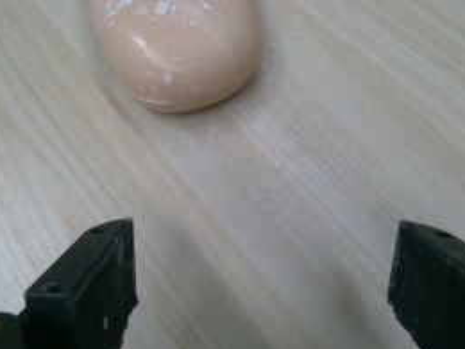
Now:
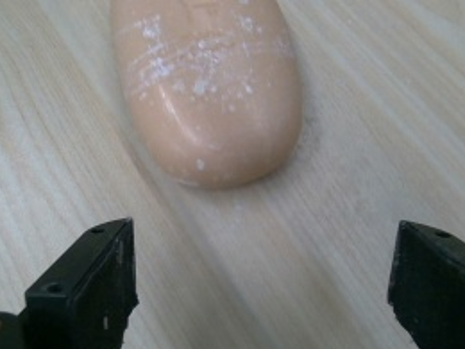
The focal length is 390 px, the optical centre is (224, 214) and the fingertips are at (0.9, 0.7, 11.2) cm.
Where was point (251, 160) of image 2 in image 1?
[215, 70]
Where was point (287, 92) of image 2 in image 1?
[242, 8]
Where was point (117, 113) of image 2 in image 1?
[91, 63]
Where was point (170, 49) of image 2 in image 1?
out of view
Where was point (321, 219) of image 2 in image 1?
[292, 132]
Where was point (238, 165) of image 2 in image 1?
[204, 76]
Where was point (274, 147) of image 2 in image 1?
[236, 58]
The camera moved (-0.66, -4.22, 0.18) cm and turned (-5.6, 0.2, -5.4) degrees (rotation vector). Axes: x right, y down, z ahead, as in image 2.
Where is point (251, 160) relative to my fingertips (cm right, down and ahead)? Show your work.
Same point in image 1: (215, 70)
Lens distortion: small
Corrected for the turn = (215, 70) rotated by (5.6, -0.2, 5.4) degrees = (229, 25)
Parallax in y = 25 − 160 = -135 px
Pixels from centre = 25 − 214 = -189 px
Depth = (focal length × move down − pixels from centre × move ahead) / parallax = (390 × (-4.22) − (-189) × 0.18) / (-135) = (-1645.8 − (-34.02)) / (-135) = -1611.78 / (-135) = 11.9 cm
Right of the camera = (x − centre x) × depth / focal length = (251 − 224) × 11.9 / 390 = 0.8 cm
Down from the camera = (y − centre y) × depth / focal length = (160 − 214) × 11.9 / 390 = -1.6 cm
From the fingertips = (right, down, depth) − fingertips = (0.8, -1.6, 11.9) − (0.9, 0.7, 11.2) = (-0.1, -2.3, 0.7) cm
Between the fingers? no
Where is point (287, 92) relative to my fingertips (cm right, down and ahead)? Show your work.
Same point in image 1: (242, 8)
Lens distortion: small
Corrected for the turn = (242, 8) rotated by (5.6, -0.2, 5.4) degrees = (264, -41)
Parallax in y = -41 − 92 = -133 px
Pixels from centre = -41 − 214 = -255 px
Depth = (focal length × move down − pixels from centre × move ahead) / parallax = (390 × (-4.22) − (-255) × 0.18) / (-133) = (-1645.8 − (-45.9)) / (-133) = -1599.9 / (-133) = 12.0 cm
Right of the camera = (x − centre x) × depth / focal length = (287 − 224) × 12.0 / 390 = 1.9 cm
Down from the camera = (y − centre y) × depth / focal length = (92 − 214) × 12.0 / 390 = -3.8 cm
From the fingertips = (right, down, depth) − fingertips = (1.9, -3.8, 12.0) − (0.9, 0.7, 11.2) = (1.0, -4.5, 0.8) cm
Between the fingers? no
